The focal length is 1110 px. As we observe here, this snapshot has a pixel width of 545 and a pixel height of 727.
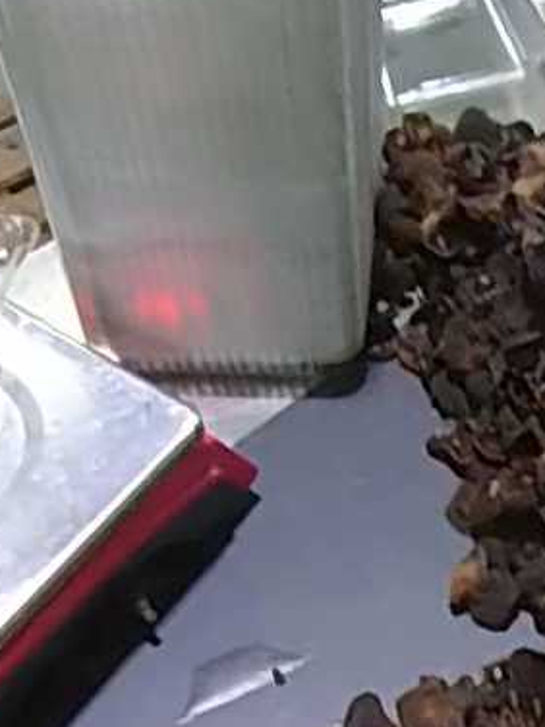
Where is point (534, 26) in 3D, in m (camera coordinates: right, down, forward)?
(0.230, -0.297, 0.956)

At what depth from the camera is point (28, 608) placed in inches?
19.67

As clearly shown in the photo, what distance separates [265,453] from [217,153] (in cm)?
19.8

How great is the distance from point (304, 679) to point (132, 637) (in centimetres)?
9.2

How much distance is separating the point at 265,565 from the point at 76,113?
264 millimetres

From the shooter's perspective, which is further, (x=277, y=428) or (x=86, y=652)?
(x=277, y=428)

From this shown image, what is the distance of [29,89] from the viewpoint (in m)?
0.576

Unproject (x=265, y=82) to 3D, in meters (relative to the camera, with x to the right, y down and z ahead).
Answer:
(-0.003, -0.134, 0.525)

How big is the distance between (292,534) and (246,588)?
4.2cm

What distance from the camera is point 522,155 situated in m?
0.695

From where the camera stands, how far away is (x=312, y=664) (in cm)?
57.5

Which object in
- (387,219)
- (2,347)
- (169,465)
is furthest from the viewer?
(387,219)

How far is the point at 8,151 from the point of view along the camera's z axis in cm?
203.1

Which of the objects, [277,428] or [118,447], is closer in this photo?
[118,447]

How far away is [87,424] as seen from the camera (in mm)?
559

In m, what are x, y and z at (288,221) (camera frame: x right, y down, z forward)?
(0.009, -0.076, 0.589)

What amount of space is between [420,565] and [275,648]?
0.294 feet

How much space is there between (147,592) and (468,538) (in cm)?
17.4

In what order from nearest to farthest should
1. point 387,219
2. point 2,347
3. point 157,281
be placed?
1. point 2,347
2. point 157,281
3. point 387,219

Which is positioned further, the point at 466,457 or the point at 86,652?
the point at 466,457

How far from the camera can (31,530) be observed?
20.38 inches

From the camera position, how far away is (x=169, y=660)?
585 millimetres

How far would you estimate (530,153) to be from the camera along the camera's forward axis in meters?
0.689
